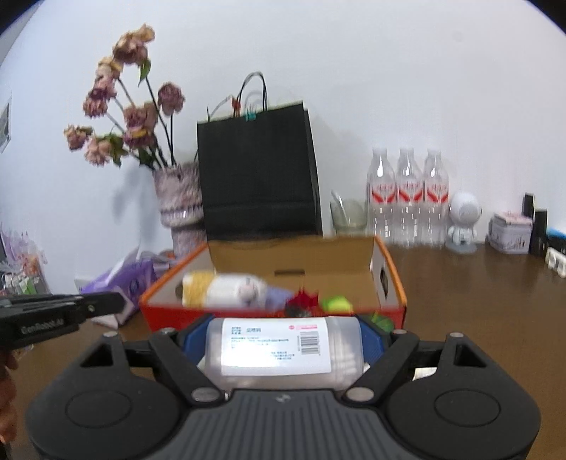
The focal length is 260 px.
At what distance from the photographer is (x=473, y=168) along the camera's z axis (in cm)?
48.2

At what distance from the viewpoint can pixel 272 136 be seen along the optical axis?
18.96 inches

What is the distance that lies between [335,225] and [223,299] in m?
0.34

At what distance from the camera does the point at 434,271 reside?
44.0cm

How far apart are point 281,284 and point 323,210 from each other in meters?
0.24

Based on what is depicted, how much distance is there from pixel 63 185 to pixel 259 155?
3.284ft

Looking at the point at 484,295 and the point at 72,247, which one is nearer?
the point at 484,295

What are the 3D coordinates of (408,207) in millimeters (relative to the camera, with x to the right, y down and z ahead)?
(267, -103, 517)

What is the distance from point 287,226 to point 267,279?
0.12m

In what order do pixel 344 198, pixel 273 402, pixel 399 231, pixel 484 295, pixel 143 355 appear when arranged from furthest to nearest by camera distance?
pixel 344 198 > pixel 399 231 > pixel 484 295 > pixel 143 355 > pixel 273 402

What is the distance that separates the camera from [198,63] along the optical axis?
0.54 meters

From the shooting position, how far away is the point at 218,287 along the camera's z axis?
13.17 inches

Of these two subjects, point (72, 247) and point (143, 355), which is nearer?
point (143, 355)

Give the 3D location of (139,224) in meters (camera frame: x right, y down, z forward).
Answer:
(-0.484, -0.103, 0.783)

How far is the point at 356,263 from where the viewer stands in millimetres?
467

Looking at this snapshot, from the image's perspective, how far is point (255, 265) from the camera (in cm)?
50.4

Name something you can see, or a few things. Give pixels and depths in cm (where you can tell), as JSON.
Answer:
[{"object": "brown table", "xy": [478, 283], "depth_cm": 37.3}, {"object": "orange cardboard box", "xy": [387, 264], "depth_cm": 34.4}, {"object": "plush toy", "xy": [219, 288], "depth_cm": 33.3}, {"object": "white labelled jar", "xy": [283, 348]}]

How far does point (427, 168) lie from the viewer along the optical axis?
490mm
